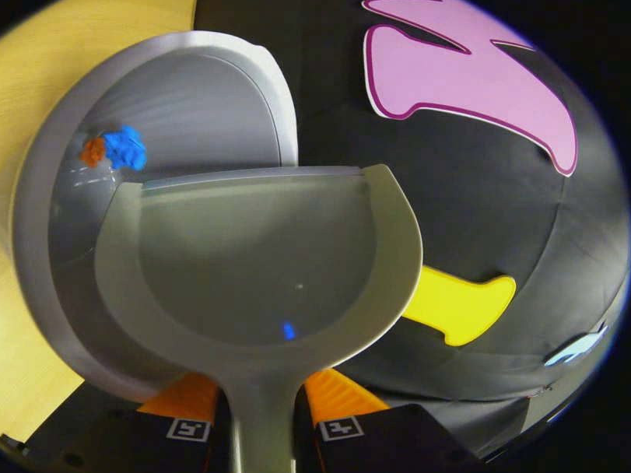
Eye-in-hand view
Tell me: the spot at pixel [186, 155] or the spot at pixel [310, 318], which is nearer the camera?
spot at pixel [310, 318]
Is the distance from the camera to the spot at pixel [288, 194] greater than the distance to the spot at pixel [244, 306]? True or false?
True.
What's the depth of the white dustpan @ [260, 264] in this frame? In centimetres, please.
16.4
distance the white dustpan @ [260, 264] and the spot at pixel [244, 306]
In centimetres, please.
3.5
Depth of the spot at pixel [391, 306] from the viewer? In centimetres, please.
13.7
